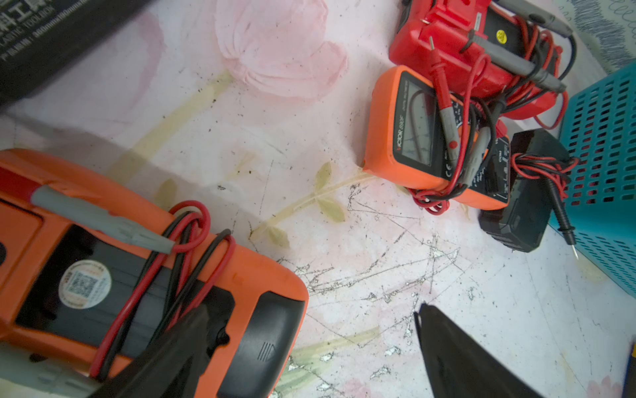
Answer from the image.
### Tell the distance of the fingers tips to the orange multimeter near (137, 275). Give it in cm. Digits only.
8.7

